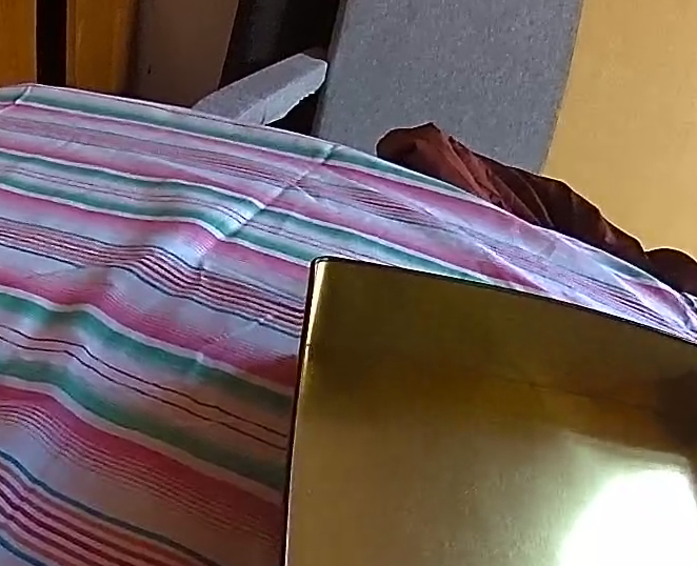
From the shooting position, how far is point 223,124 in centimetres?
59.0

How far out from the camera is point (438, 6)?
38.50 inches

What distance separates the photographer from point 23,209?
395 mm

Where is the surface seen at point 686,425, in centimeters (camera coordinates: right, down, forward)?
(20.7, 7.0, 34.4)

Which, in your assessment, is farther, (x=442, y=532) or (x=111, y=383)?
(x=111, y=383)

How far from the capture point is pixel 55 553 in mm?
185

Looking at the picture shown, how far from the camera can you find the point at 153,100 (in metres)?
1.379

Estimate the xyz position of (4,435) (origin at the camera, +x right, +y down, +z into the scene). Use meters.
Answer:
(-0.134, 0.057, 0.222)

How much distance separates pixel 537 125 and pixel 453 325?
2.511 ft

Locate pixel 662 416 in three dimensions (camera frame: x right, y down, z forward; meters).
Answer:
(0.189, 0.065, 0.345)

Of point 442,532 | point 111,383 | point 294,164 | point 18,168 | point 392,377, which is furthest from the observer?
point 294,164

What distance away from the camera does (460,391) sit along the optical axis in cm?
31.5

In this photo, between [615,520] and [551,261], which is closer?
[615,520]

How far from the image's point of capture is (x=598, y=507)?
27.1 centimetres

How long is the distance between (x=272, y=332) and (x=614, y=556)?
197 mm

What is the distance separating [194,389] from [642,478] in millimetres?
226

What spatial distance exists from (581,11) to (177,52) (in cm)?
84.0

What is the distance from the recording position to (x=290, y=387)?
0.962ft

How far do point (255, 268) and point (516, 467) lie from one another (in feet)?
0.610

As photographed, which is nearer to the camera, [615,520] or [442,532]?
[442,532]

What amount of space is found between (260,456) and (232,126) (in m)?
0.409

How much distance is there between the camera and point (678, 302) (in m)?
0.490

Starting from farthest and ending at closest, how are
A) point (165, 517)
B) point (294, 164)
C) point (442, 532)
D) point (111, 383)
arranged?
1. point (294, 164)
2. point (111, 383)
3. point (442, 532)
4. point (165, 517)
